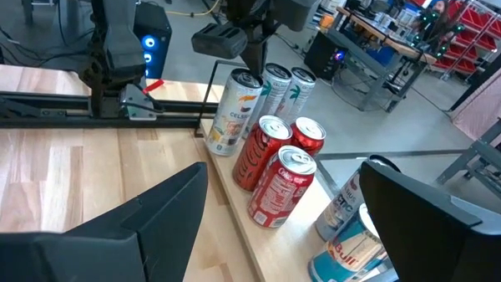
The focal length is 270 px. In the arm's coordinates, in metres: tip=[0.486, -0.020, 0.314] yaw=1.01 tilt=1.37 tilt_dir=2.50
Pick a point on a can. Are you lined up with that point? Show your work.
Can: at (287, 176)
Where the gripper would land, going straight down: below the picture
Offset right in the picture ≈ 0.075 m
Offset up in the picture ≈ 0.180 m
Picture right, in the arm's axes = (cos(yaw), sin(yaw)) = (cos(1.01), sin(1.01)) = (0.532, 0.847)
Picture up, in the arm's axes = (-sin(yaw), cos(yaw)) = (-0.847, 0.532)
Move = offset right · picture right + offset up · picture up = 0.075 · (0.532, 0.847) + 0.180 · (-0.847, 0.532) = (-0.113, 0.159) m
Goal = tip + move = (0.486, -0.020) + (-0.113, 0.159) = (0.373, 0.139) m
Distance to move = √((-0.113)² + 0.159²) = 0.195 m
Lined up (within 0.02 m)? 0.195 ≥ 0.02, so no
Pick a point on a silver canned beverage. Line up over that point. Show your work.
Silver canned beverage: at (341, 209)
Where the gripper would land, going straight down: below the picture
Offset right in the picture ≈ 0.181 m
Offset up in the picture ≈ 0.190 m
Picture right, in the arm's axes = (cos(yaw), sin(yaw)) = (cos(1.01), sin(1.01)) = (0.532, 0.847)
Picture up, in the arm's axes = (-sin(yaw), cos(yaw)) = (-0.847, 0.532)
Move = offset right · picture right + offset up · picture up = 0.181 · (0.532, 0.847) + 0.190 · (-0.847, 0.532) = (-0.065, 0.254) m
Goal = tip + move = (0.486, -0.020) + (-0.065, 0.254) = (0.421, 0.234) m
Distance to move = √((-0.065)² + 0.254²) = 0.262 m
Lined up to begin with (within 0.02 m)? 0.262 ≥ 0.02, so no
